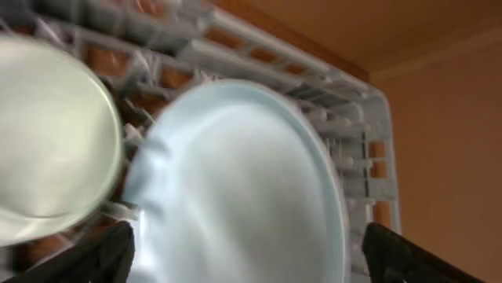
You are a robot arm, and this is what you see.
How far past the fingertips, in the pointing direction, is the pale blue plate near (244,181) (cm)? Roughly is fine. 8 cm
